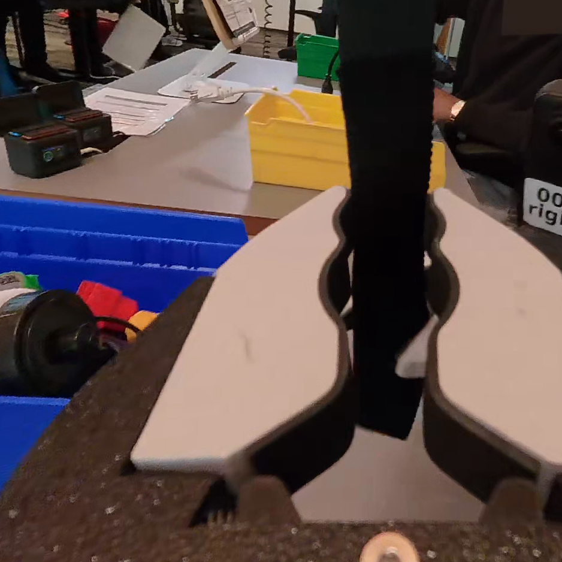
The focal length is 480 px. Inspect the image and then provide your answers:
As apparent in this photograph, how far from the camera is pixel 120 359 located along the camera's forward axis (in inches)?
3.40

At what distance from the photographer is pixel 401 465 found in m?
0.352

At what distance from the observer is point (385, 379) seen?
14.6 cm

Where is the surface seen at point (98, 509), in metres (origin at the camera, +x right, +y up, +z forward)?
(-0.020, -0.026, 0.067)

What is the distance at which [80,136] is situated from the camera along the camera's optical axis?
75.7 cm

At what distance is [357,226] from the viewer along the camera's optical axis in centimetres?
12.0

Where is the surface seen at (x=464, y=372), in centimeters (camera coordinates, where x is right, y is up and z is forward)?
(2.9, -1.4, 7.1)

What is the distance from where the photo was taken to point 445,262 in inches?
3.67

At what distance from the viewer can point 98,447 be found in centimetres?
7.4

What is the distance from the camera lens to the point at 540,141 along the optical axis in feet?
0.715

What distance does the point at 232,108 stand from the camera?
3.539 feet
